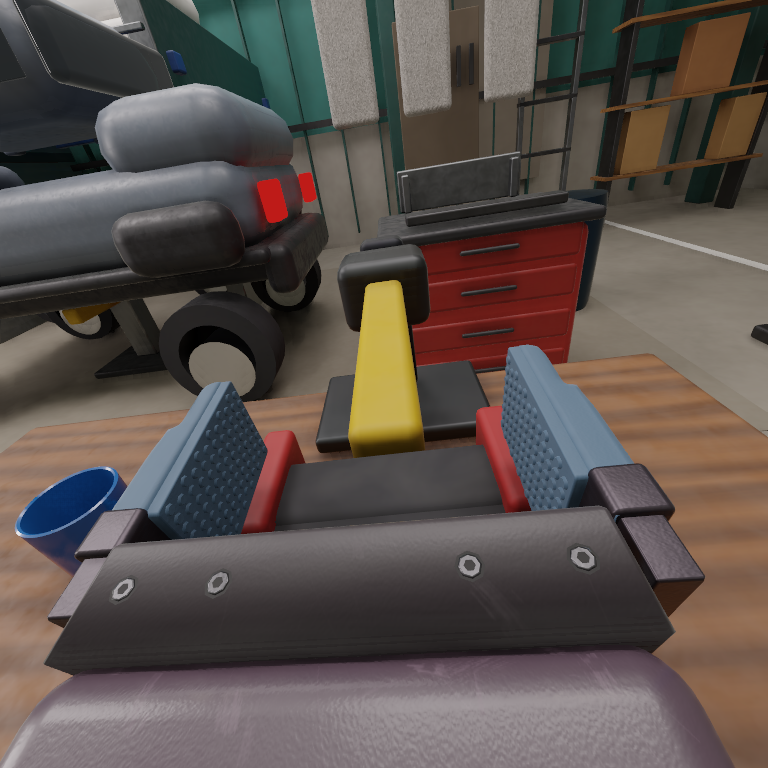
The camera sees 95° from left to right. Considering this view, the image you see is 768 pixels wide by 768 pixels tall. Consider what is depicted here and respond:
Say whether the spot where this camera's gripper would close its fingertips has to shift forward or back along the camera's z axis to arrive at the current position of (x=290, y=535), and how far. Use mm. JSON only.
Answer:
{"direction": "back", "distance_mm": 65}

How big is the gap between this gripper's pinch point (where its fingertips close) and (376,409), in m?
0.059

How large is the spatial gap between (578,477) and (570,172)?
6.908 metres

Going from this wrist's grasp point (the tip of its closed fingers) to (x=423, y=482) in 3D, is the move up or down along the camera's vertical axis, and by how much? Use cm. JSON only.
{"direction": "down", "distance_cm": 3.5}

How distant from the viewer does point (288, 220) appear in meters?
2.615

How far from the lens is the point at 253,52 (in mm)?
4700

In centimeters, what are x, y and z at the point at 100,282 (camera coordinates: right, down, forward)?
(-156.3, -56.0, 193.3)

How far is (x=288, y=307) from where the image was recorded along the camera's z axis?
3535 mm

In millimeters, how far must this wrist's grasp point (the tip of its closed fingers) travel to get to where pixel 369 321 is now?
171

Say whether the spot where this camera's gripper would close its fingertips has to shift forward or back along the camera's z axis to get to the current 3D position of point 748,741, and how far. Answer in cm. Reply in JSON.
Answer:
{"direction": "forward", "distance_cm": 9.7}

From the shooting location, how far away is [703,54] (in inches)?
146.63

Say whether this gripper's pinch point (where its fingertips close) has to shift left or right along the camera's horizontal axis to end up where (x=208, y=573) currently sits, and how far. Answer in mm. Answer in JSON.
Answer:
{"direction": "left", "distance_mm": 27}

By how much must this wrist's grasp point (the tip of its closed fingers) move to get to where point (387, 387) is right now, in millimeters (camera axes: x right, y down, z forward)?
(6, -6, 75)

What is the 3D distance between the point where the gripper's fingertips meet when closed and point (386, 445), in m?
0.054

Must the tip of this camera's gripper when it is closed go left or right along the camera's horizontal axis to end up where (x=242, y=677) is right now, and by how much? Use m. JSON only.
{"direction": "left", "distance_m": 0.017}

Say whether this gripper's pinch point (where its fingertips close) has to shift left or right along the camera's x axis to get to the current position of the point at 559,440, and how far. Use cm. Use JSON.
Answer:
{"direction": "right", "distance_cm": 4.5}

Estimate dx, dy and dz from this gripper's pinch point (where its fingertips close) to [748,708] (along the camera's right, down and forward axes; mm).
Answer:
(254, 215, 109)

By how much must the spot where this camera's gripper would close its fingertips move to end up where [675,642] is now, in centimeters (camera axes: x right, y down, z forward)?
(23.3, 19.5, 14.4)

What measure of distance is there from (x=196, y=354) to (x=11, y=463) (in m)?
1.496

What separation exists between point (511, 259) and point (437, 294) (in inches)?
13.02
